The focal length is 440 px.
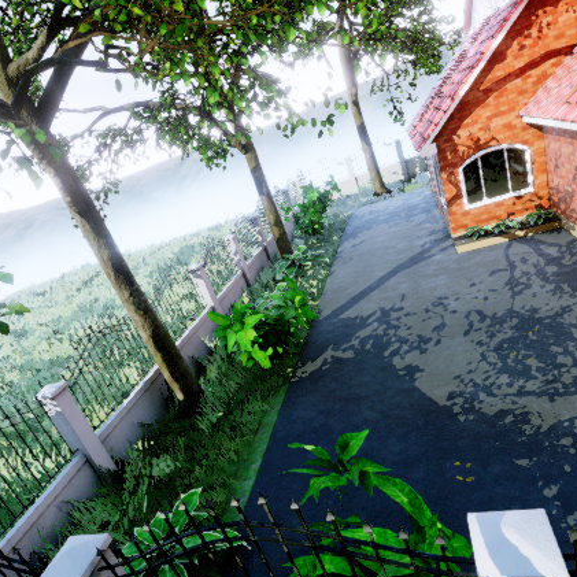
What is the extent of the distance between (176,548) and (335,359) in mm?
5783

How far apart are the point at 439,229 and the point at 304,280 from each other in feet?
18.3

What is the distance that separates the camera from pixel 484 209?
14.6 meters

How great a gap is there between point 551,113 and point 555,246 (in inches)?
137

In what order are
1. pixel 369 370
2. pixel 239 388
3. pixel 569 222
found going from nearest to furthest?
pixel 369 370 < pixel 239 388 < pixel 569 222

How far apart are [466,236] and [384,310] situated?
177 inches

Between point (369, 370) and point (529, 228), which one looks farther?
point (529, 228)

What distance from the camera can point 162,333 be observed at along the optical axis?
9340 millimetres

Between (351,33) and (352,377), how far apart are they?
18830 mm

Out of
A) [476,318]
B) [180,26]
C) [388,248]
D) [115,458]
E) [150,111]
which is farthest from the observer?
[388,248]

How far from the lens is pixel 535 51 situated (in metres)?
13.0

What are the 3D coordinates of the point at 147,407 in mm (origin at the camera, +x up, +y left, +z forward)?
(-2733, 3205, 9599)

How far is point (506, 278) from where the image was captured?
11.5 metres

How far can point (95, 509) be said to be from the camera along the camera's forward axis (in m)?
7.52

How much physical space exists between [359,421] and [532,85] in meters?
11.2

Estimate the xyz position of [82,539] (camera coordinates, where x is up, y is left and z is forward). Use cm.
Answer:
(-214, 175, 348)

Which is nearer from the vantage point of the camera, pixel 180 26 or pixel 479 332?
pixel 180 26

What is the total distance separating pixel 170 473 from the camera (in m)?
8.19

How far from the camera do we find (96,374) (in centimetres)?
1340

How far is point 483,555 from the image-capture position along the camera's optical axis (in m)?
2.35

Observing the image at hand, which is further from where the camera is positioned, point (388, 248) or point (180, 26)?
point (388, 248)

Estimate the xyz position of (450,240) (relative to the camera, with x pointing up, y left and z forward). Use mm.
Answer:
(1571, -5618, 15742)

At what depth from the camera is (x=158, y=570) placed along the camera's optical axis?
5.60 metres
